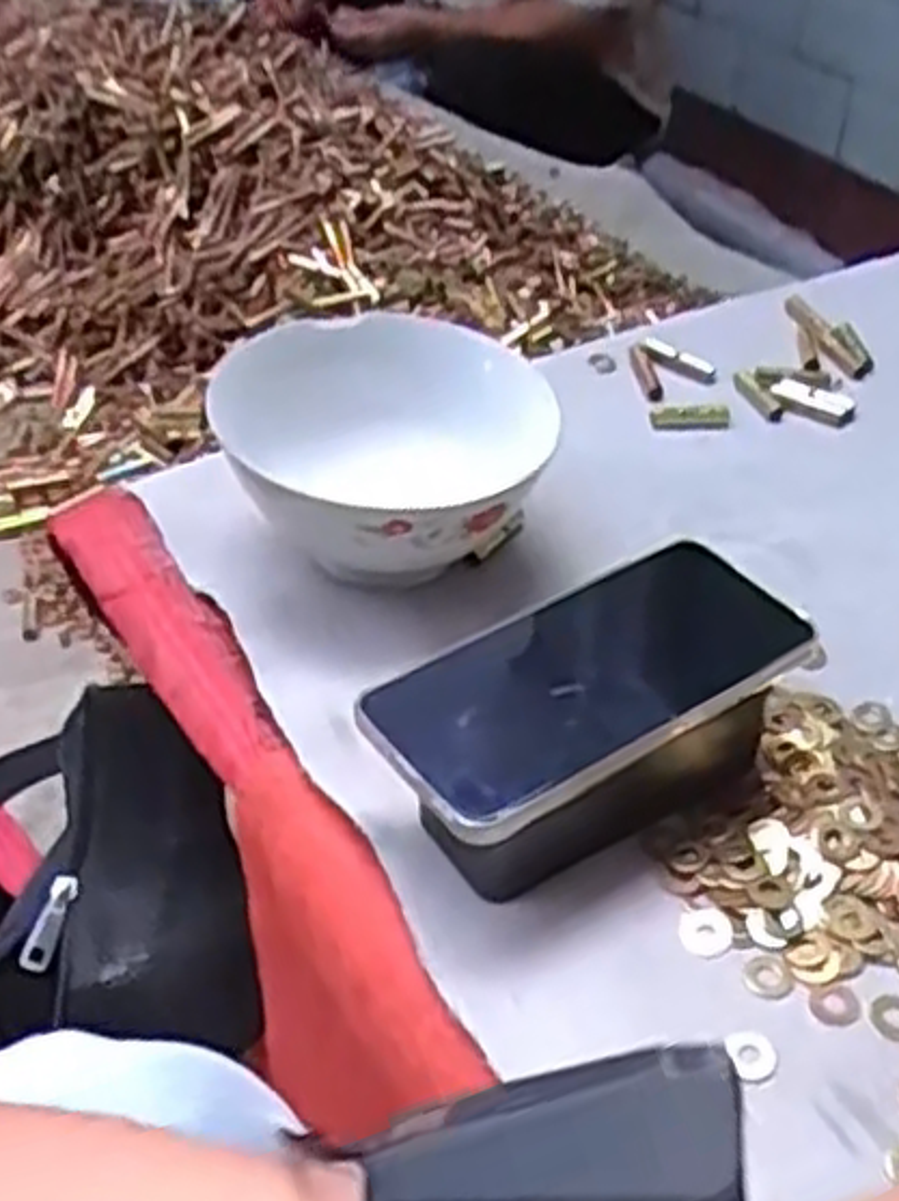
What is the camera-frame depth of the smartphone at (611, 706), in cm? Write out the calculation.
Edges: (401, 779), (769, 591)
Actual span across the view ≈ 15.0 cm
Span in pixels = sqrt((769 - 401)^2 + (779 - 591)^2) = 413 px
Focal length ≈ 1290 px
Distance = focal length * actual span / span in pixels = 1290 * 15.0 / 413 = 46.9 cm
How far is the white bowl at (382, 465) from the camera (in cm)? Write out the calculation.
Edges: (208, 426), (560, 426)
Actual span across the view ≈ 15.8 cm
Span in pixels = 560 - 208 = 352 px
Distance = focal length * actual span / span in pixels = 1290 * 15.8 / 352 = 57.9 cm
